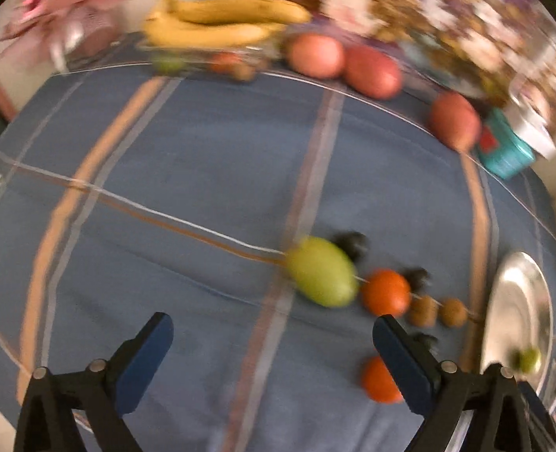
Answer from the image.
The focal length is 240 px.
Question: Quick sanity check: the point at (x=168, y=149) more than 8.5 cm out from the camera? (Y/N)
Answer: Y

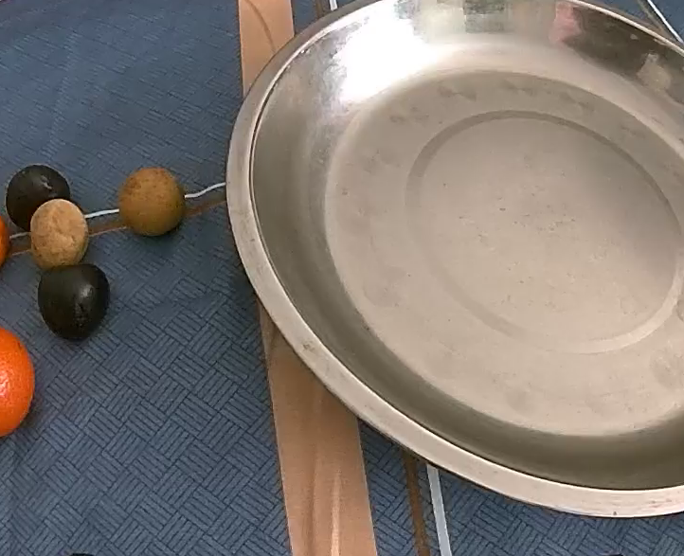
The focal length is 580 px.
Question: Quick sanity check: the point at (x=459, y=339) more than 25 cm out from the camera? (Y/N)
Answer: N

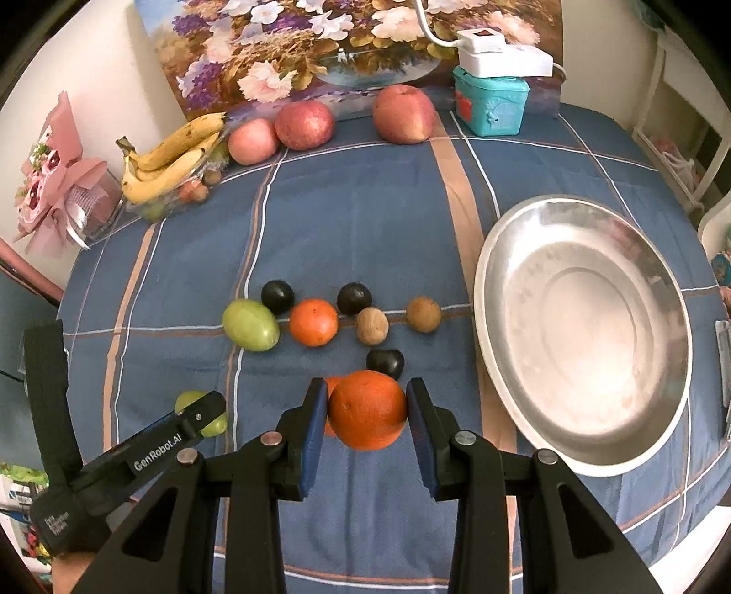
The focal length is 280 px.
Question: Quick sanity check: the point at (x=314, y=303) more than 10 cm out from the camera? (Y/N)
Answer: Y

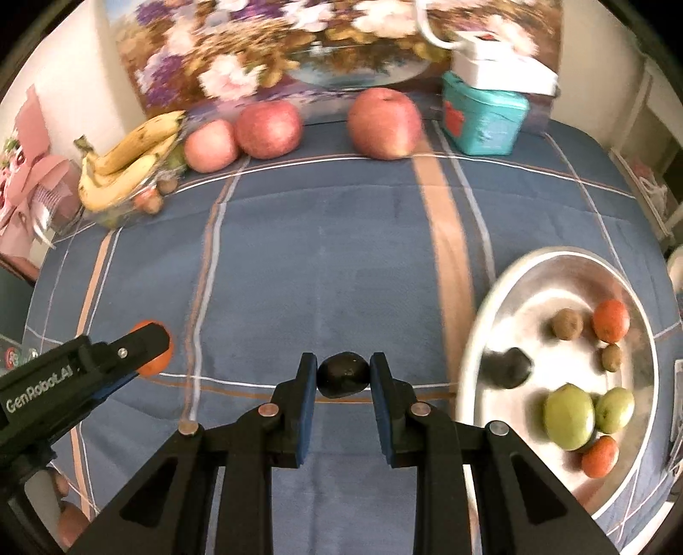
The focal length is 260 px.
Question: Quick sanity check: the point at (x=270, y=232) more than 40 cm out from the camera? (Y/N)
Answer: N

